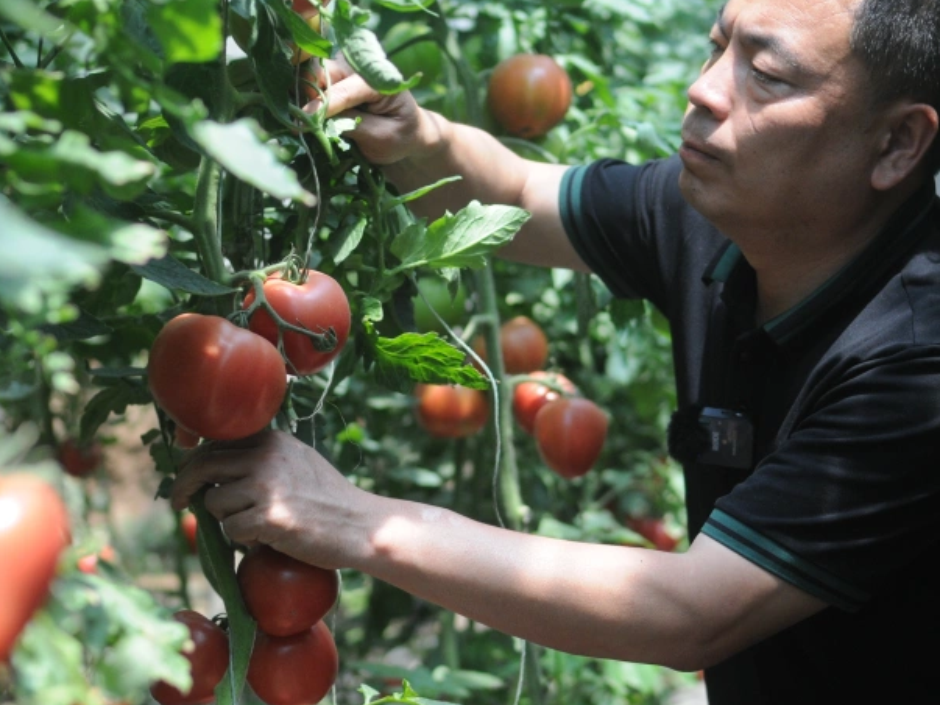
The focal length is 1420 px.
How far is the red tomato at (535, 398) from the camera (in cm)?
196.2
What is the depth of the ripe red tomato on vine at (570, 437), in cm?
184.2
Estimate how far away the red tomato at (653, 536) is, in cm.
242.4
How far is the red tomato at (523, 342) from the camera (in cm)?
196.0
